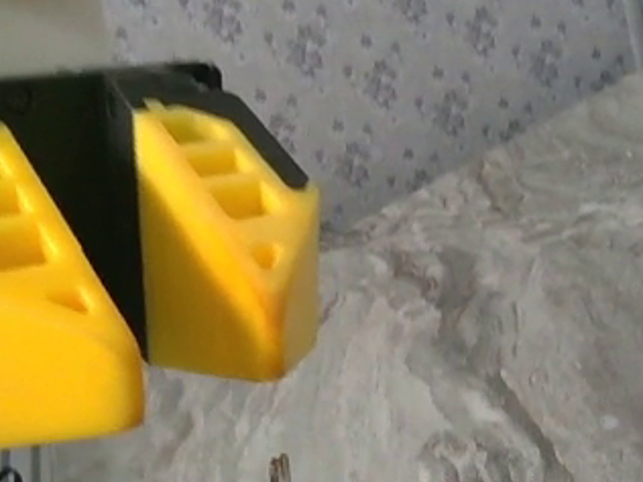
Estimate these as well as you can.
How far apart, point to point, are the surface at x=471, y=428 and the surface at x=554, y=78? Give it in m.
0.481 meters
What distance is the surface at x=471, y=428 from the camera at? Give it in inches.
20.2 inches
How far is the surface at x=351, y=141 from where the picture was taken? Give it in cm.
81.2 centimeters
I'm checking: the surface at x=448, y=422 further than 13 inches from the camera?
yes
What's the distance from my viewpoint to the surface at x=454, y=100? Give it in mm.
832 millimeters
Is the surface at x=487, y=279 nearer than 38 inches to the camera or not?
yes
